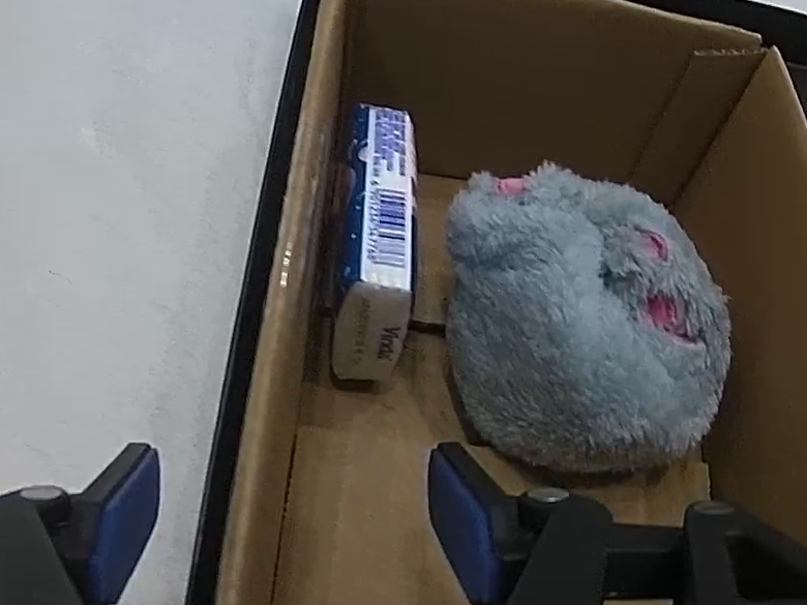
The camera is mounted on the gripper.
Suppose the blue tissue pack at pixel (x=376, y=228) got nudged directly away from the grey plush toy at pixel (x=589, y=321). Would it move to the left or right in the image? Return JSON. Answer: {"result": "left"}
If the robot visits the blue tissue pack at pixel (x=376, y=228) first and then the grey plush toy at pixel (x=589, y=321), which way does it travel between them, right or left? Return JSON. Answer: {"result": "right"}
